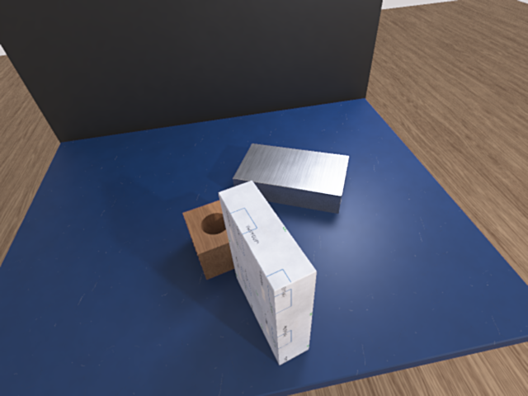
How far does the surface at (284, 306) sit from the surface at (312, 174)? 0.387m
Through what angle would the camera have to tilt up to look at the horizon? 44 degrees
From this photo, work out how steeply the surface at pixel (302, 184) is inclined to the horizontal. 1 degree
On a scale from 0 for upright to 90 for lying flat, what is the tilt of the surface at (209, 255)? 1 degree
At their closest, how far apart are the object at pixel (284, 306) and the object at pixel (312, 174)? 0.168m
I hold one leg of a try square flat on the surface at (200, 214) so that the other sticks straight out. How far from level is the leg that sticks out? 89 degrees
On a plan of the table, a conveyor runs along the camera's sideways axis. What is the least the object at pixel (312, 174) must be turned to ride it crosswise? 70 degrees
